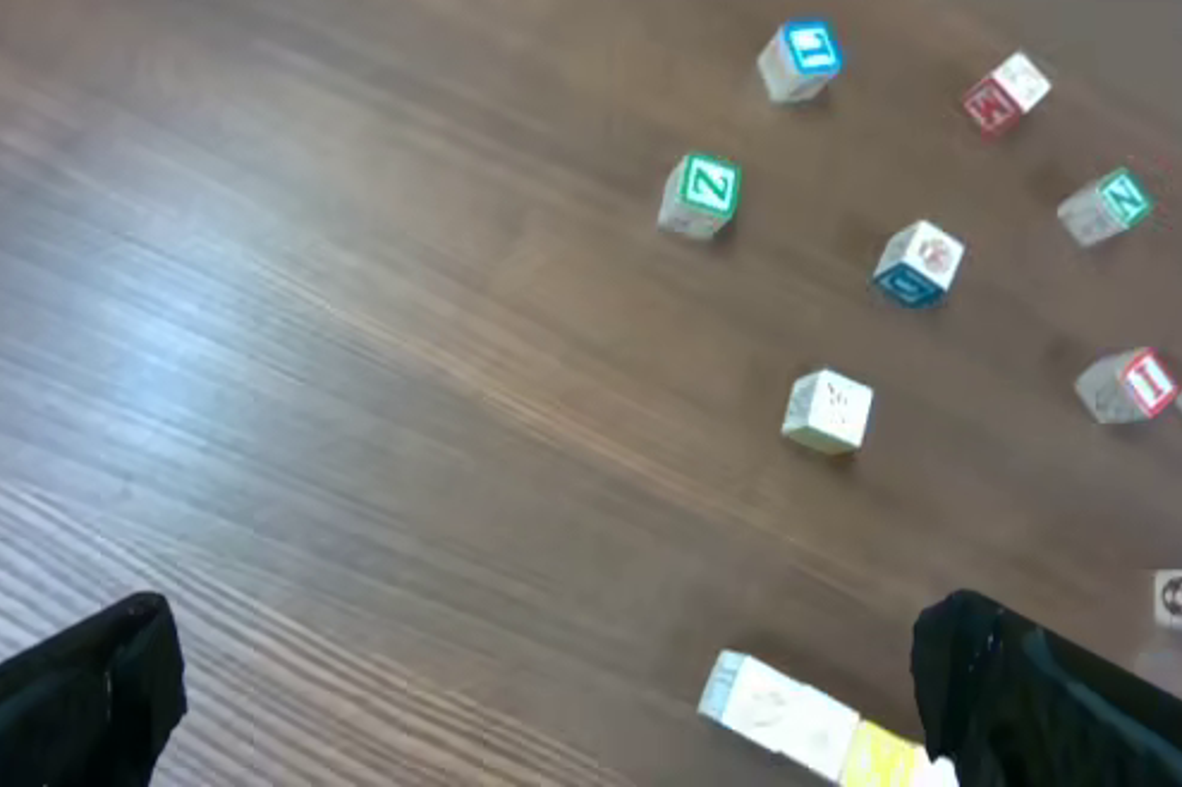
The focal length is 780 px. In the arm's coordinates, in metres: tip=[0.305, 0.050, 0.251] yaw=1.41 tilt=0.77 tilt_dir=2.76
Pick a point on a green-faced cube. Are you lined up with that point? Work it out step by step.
Green-faced cube: pixel (699, 199)
Spot straight below the gripper: (434, 599)
Offset right in the image ≈ 0.118 m
Offset up in the image ≈ 0.192 m
Image right, in the arm's axes = (cos(yaw), sin(yaw)) = (cos(1.41), sin(1.41)) = (0.160, 0.987)
Image up, in the arm's axes = (-sin(yaw), cos(yaw)) = (-0.987, 0.160)
Move = offset right × image right + offset up × image up = 0.118 × (0.160, 0.987) + 0.192 × (-0.987, 0.160) = (-0.171, 0.147) m
Goal = tip + move = (0.305, 0.050) + (-0.171, 0.147) = (0.134, 0.197) m
Length of the move = √((-0.171)² + 0.147²) = 0.225 m
Lined up (within 0.02 m)? 0.225 ≥ 0.02, so no
